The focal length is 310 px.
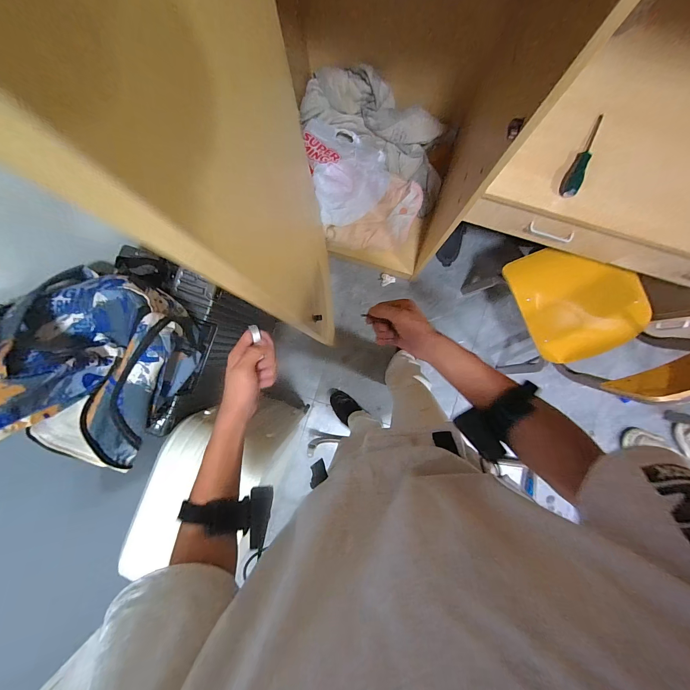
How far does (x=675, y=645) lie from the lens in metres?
0.149

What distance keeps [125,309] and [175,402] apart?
24.5 cm

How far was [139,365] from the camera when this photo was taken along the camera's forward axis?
21.39 inches

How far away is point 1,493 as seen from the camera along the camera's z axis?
32.10 inches

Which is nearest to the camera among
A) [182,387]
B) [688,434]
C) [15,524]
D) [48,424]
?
[48,424]

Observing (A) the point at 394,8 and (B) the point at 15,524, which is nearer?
(B) the point at 15,524

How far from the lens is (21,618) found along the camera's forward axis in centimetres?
83.0

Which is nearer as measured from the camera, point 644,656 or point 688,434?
point 644,656

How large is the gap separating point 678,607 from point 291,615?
0.784ft

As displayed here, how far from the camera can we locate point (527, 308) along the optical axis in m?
0.947

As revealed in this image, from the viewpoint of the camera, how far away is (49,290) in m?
0.573

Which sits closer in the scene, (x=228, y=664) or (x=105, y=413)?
(x=228, y=664)

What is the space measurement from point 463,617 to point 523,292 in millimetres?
945

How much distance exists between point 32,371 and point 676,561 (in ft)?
2.402

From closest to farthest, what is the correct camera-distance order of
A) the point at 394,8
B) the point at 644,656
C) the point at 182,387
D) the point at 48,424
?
the point at 644,656 → the point at 48,424 → the point at 182,387 → the point at 394,8

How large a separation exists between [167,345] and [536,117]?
69.4 centimetres

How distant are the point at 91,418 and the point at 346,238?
0.929 meters

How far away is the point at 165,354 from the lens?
566 mm

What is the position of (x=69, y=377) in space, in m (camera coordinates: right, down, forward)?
(-0.473, 0.055, 0.529)

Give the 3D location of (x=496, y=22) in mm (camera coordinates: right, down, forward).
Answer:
(432, -920, 880)

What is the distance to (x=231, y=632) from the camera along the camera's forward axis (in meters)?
0.252

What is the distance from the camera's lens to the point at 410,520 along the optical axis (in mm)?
287

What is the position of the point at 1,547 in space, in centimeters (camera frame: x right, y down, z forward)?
(-89.7, 52.7, 80.6)
